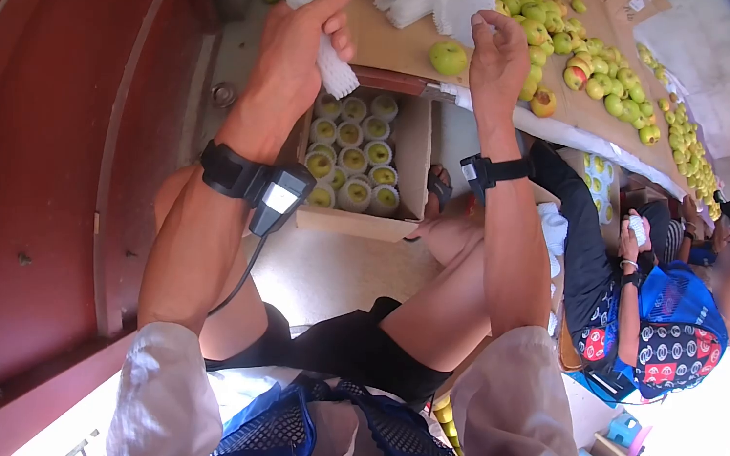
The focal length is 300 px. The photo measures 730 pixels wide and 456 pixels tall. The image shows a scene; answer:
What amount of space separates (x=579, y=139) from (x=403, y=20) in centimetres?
47.1

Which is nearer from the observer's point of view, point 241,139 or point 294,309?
point 241,139

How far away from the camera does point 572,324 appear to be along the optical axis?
2.197 ft

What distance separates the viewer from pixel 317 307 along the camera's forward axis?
79.2 cm

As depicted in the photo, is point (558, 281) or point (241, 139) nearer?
point (241, 139)

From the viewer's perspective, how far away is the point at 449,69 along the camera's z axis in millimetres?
427

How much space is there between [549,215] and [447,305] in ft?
1.720

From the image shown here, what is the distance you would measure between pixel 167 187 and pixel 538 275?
425mm

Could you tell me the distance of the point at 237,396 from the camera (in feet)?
1.206

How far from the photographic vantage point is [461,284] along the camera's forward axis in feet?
1.359

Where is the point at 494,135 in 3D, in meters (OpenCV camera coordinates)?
(0.145, -0.100, 0.299)

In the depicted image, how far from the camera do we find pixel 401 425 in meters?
0.277

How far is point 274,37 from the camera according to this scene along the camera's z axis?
192 mm

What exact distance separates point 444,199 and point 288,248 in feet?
1.497

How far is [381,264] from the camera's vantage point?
33.53 inches

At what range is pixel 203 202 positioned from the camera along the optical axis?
0.729ft

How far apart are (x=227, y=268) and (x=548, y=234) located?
0.796 meters

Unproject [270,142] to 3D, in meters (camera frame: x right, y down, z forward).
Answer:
(-0.077, -0.071, 0.232)

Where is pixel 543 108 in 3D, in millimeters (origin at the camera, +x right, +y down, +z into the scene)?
(346, -224, 466)

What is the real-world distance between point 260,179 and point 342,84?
0.397 ft
